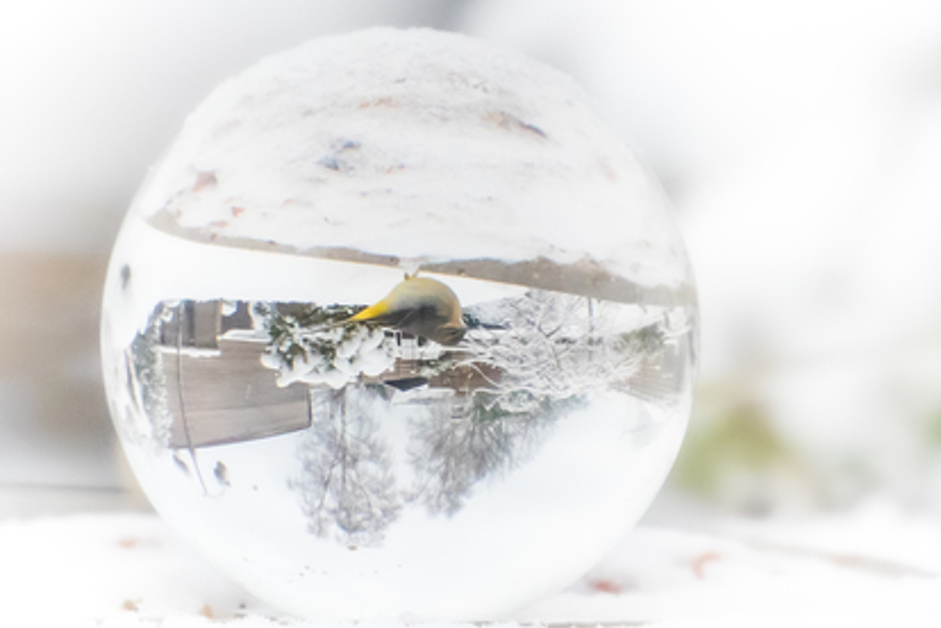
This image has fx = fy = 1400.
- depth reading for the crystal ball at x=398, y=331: 17.7 cm
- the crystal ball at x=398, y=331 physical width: 8.0 cm
